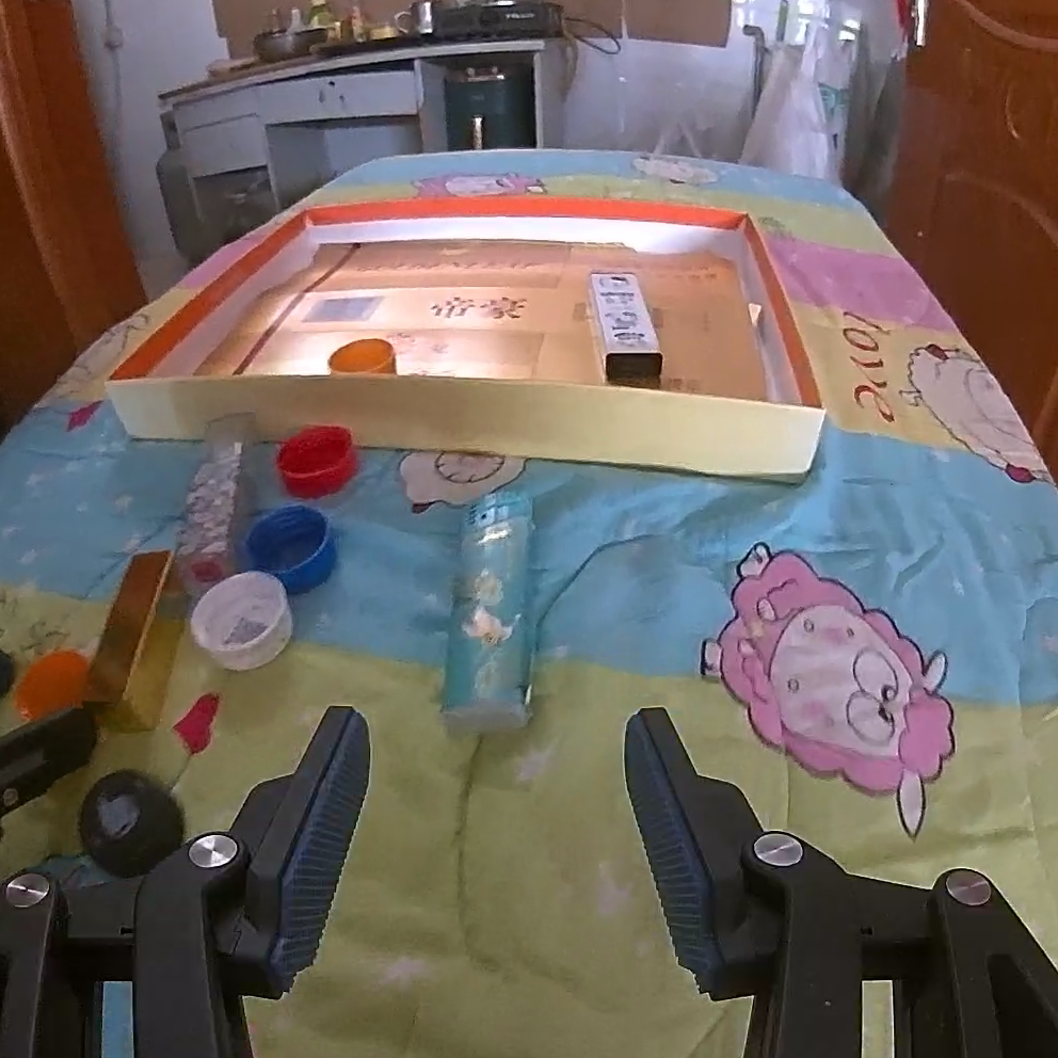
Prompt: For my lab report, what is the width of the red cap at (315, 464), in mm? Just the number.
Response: 30

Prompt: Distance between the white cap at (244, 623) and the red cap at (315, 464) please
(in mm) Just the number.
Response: 79

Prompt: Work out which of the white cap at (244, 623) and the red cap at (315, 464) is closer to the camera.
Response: white cap

